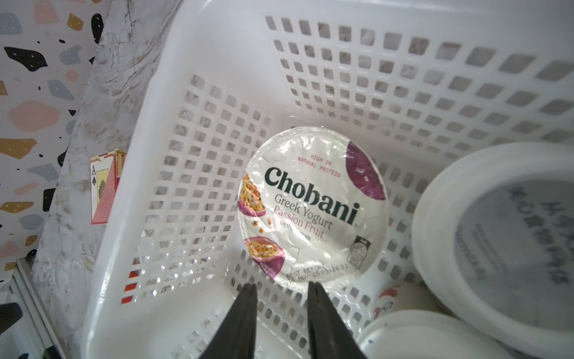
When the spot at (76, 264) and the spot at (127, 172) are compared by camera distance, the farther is the spot at (76, 264).
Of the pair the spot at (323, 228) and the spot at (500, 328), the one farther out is the spot at (323, 228).
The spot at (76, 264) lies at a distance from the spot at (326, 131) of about 48.4 cm.
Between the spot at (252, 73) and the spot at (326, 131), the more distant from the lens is the spot at (252, 73).
